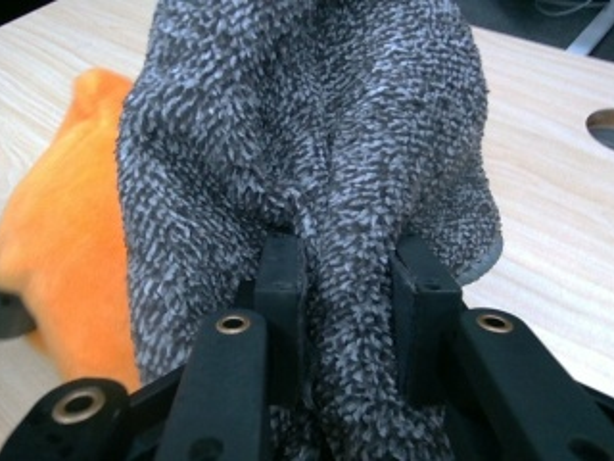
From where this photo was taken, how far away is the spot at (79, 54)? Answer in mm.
378
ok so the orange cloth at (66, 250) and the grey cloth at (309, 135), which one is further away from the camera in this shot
orange cloth
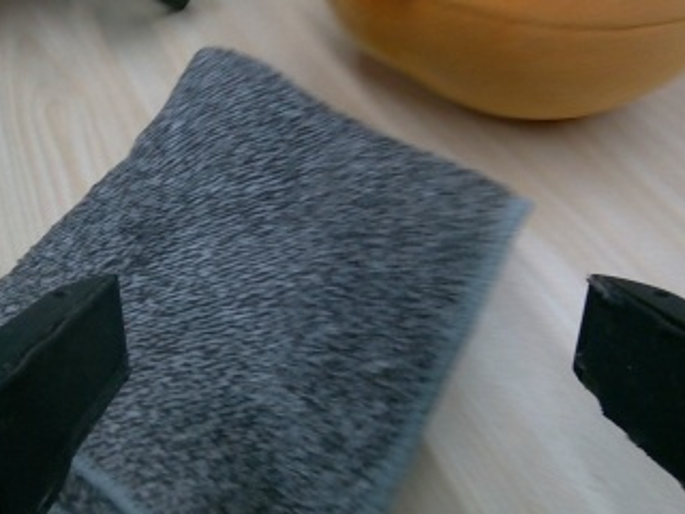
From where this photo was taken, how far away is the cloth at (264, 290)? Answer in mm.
152
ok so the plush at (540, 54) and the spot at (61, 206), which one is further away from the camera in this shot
spot at (61, 206)
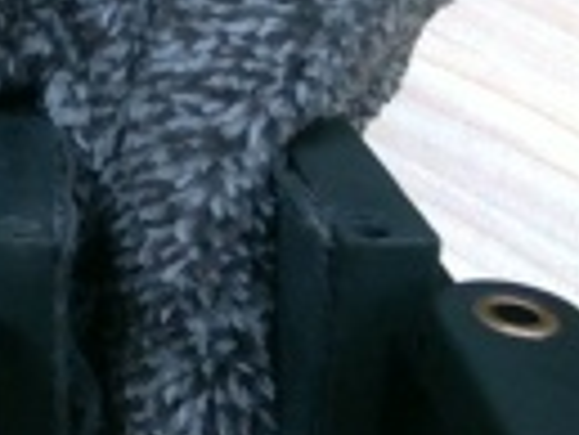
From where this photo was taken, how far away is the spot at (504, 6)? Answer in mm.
268
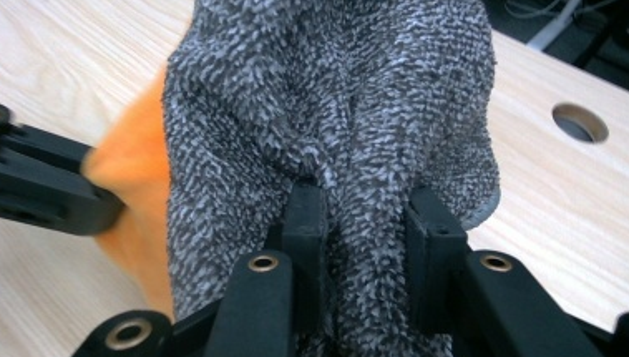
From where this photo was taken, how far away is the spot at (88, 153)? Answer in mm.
132
